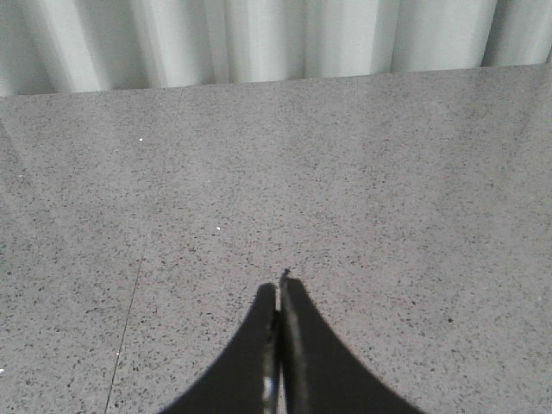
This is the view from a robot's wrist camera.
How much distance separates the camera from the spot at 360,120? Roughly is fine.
531 mm
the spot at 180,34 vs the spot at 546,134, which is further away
the spot at 180,34
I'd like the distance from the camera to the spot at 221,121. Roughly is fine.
540 mm
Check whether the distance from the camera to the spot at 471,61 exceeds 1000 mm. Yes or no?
no
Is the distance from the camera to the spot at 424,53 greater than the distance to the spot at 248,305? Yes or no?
yes
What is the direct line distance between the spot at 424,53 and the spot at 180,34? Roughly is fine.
354 mm
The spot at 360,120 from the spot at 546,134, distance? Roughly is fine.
210 mm
